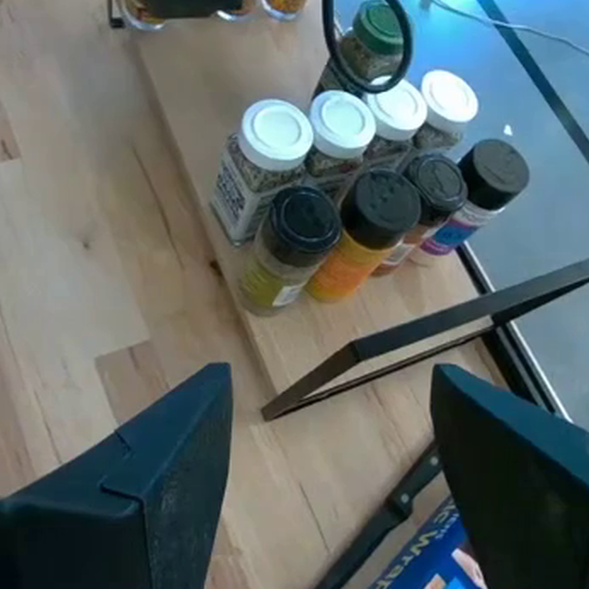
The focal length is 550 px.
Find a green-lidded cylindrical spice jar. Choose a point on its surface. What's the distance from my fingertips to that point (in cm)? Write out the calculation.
Where the fingertips would meet: at (336, 385), depth: about 10.9 cm
Green-lidded cylindrical spice jar: at (300, 228), depth: about 31.2 cm
Ahead = object depth - fingertip depth = 31.2 - 10.9 = 20.3 cm
Right of the fingertips: about -0.1 cm
Down from the fingertips: about -5.4 cm
Distance = sqrt(ahead^2 + right^2 + down^2) = sqrt(20.3^2 + (-0.1)^2 + (-5.4)^2) = 21.0 cm
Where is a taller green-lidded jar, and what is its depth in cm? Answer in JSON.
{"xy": [371, 43], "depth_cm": 39.7}
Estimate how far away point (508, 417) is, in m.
0.080
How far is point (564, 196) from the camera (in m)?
1.765
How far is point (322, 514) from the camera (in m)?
0.402
